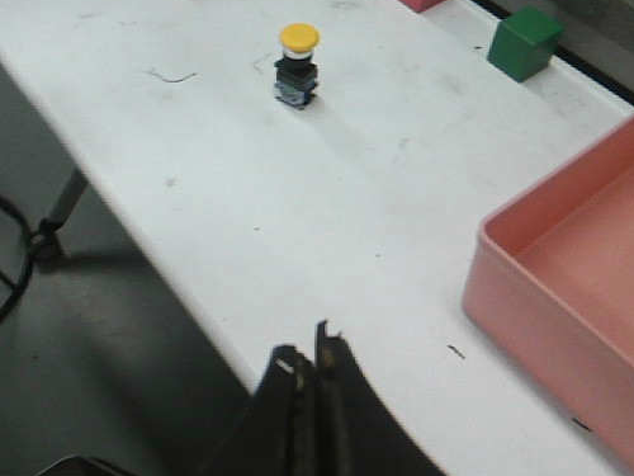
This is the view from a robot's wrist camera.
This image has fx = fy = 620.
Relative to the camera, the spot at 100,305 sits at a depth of 133.4 cm.
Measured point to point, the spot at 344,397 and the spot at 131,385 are 123.3 cm apart.
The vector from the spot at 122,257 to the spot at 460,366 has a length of 108.3 cm.
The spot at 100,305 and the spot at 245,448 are 134.0 cm apart.
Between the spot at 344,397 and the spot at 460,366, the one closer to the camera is the spot at 344,397.
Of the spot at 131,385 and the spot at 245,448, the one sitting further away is the spot at 131,385.
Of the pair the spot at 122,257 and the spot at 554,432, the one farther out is the spot at 122,257.
